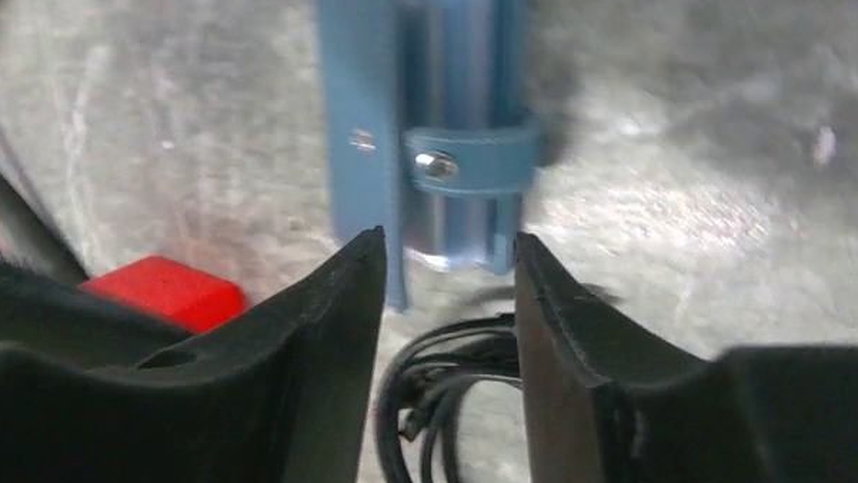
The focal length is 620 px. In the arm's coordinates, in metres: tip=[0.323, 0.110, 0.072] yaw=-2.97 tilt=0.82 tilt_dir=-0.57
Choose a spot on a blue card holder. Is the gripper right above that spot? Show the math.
Blue card holder: at (431, 126)
Where the gripper would land: (571, 174)
Offset right in the picture: about -0.029 m
Offset up in the picture: about 0.017 m
Picture right, in the arm's axes = (cos(yaw), sin(yaw)) = (cos(-2.97), sin(-2.97)) = (-0.985, -0.171)
Picture up, in the arm's axes = (-sin(yaw), cos(yaw)) = (0.171, -0.985)
Move = offset right * picture right + offset up * picture up = -0.029 * (-0.985, -0.171) + 0.017 * (0.171, -0.985) = (0.031, -0.012) m
Goal = tip + move = (0.323, 0.110) + (0.031, -0.012) = (0.354, 0.098) m
Length of the move = sqrt(0.031^2 + (-0.012)^2) = 0.033 m
Lined up (within 0.02 m)? 0.033 >= 0.02, so no
